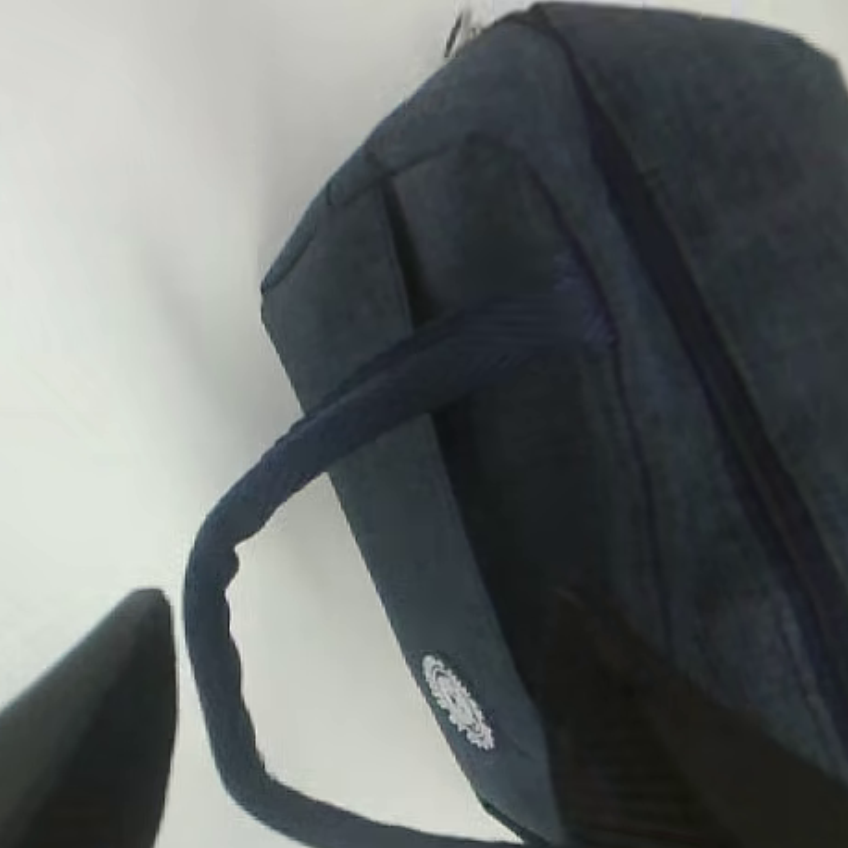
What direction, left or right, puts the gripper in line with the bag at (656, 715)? right
